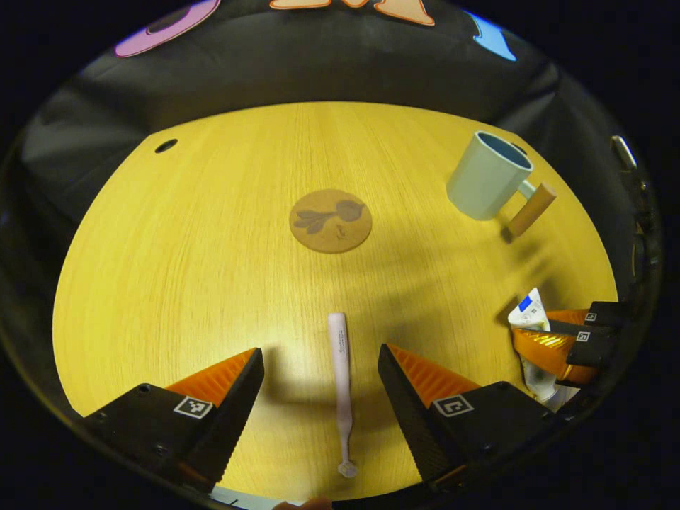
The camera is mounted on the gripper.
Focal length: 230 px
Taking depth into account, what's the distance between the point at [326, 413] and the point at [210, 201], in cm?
26.4 cm
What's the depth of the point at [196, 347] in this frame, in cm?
14.4 cm
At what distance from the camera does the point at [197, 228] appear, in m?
0.201 m
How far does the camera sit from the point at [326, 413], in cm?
13.3 cm
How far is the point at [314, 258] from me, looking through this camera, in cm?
19.6 cm
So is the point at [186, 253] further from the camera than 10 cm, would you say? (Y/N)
Y
